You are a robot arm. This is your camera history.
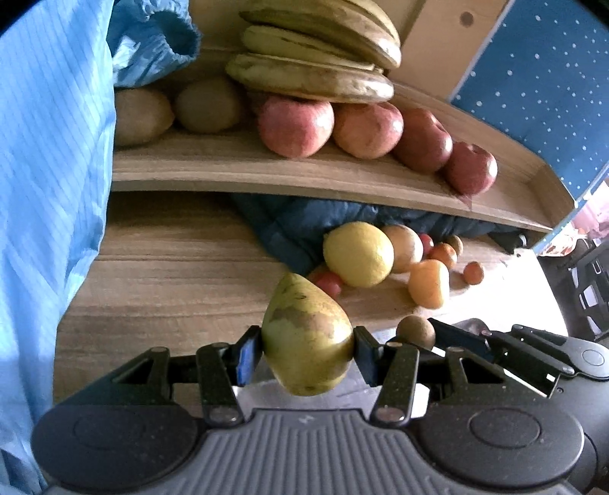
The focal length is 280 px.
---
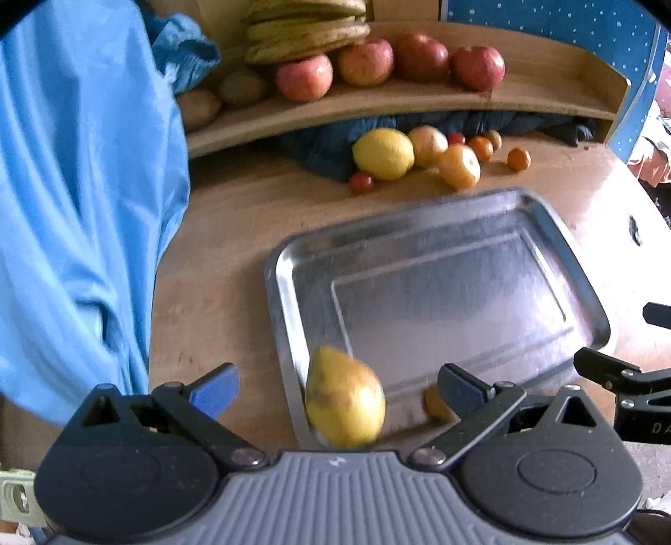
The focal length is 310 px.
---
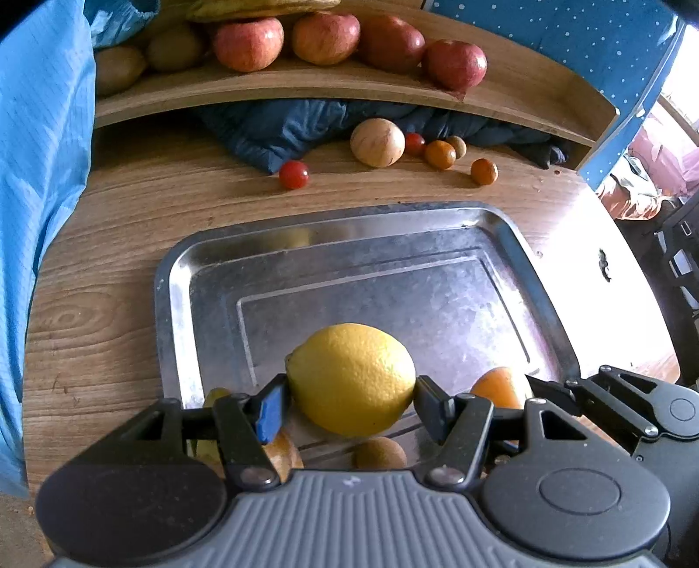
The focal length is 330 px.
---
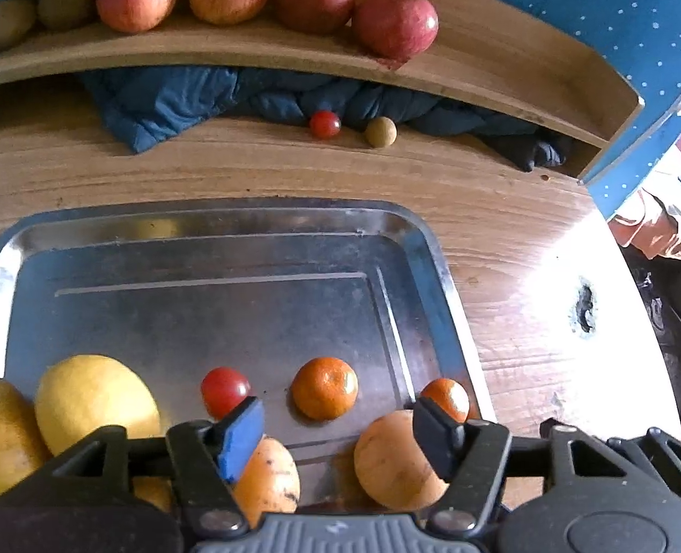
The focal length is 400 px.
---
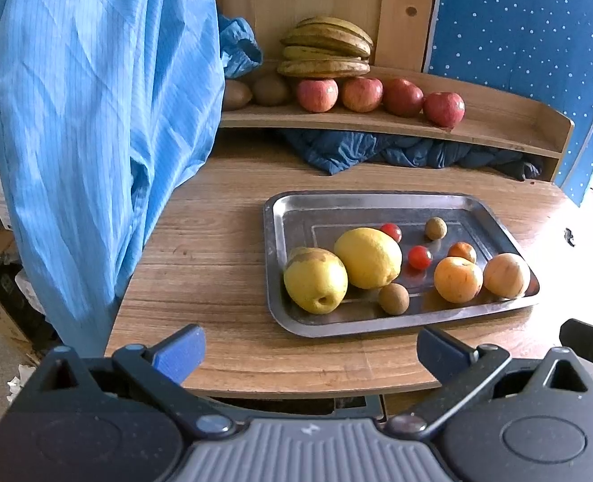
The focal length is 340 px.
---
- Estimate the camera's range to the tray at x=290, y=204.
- about 39.2 centimetres
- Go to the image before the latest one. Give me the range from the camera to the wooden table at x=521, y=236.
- about 32.0 centimetres
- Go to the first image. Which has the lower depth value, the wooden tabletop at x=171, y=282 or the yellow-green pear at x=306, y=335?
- the yellow-green pear
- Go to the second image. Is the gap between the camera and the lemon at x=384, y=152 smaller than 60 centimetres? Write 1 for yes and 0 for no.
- 1
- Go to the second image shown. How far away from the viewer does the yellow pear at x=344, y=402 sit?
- about 17.4 centimetres
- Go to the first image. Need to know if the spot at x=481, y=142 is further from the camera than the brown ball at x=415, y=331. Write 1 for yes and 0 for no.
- 1
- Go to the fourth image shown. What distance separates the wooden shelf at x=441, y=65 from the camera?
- about 31.7 centimetres
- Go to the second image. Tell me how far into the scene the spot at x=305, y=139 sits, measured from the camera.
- about 31.9 centimetres
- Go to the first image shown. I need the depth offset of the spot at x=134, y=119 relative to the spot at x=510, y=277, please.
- about -18.4 centimetres
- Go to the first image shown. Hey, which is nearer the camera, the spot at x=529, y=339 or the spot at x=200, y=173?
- the spot at x=529, y=339
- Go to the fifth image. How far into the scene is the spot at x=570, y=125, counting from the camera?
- about 43.3 centimetres
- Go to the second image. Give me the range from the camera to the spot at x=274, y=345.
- about 24.8 centimetres
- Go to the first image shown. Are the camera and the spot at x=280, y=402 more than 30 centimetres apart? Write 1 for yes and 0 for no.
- 0
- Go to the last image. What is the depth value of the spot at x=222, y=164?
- about 47.7 centimetres
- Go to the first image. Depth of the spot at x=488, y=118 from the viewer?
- about 28.9 centimetres
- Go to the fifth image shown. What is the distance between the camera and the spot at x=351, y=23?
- about 44.0 centimetres
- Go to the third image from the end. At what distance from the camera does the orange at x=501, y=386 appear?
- about 15.2 centimetres
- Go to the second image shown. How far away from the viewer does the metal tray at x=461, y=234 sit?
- about 27.8 centimetres
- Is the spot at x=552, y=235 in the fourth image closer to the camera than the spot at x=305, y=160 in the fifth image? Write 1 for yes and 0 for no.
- 1
